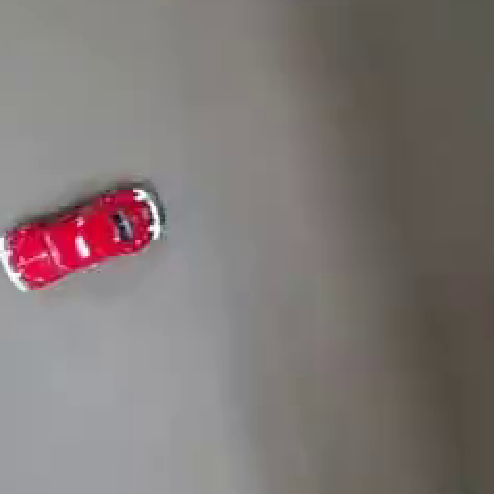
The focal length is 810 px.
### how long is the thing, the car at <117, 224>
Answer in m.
roughly 0.120 m

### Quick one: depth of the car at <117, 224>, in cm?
roughly 57.9 cm

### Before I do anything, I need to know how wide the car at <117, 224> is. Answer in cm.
roughly 4.2 cm

